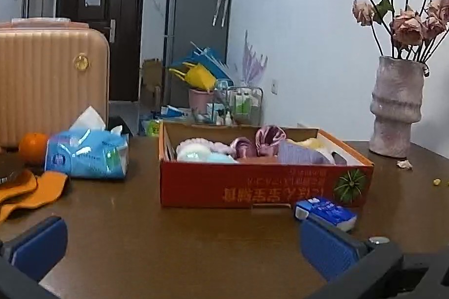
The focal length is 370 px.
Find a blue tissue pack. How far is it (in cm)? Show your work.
Location: (89, 155)
Opposite edges: (46, 151), (128, 154)
Apparent size = √((128 − 46)² + (154 − 151)²) = 82 px
Actual size ≈ 13.1 cm
Distance = focal length × actual size / apparent size = 370 × 13.1 / 82 = 59.1 cm
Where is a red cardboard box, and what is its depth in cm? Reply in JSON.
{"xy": [265, 189], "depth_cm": 49.6}
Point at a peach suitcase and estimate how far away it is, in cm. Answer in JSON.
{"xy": [49, 82], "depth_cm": 63.2}
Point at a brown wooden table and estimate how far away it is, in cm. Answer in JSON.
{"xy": [167, 243], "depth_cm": 40.9}
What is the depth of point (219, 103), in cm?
250.3
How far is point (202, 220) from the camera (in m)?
0.468
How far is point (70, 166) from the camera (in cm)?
55.2
